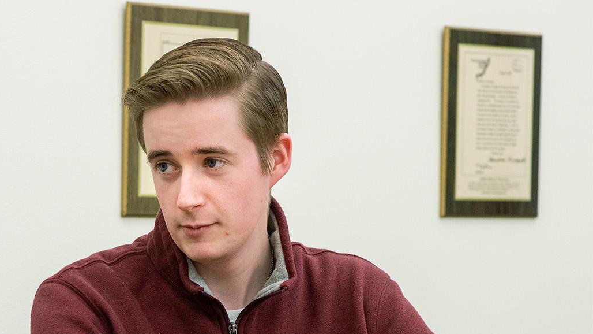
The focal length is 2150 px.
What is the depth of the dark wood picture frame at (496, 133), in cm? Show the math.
Edge pixels: (489, 30), (485, 217)
Actual size: about 29.4 cm
Apparent size = sqrt((489 - 485)^2 + (217 - 30)^2) = 187 px
Distance = focal length * actual size / apparent size = 2150 * 29.4 / 187 = 338.0 cm
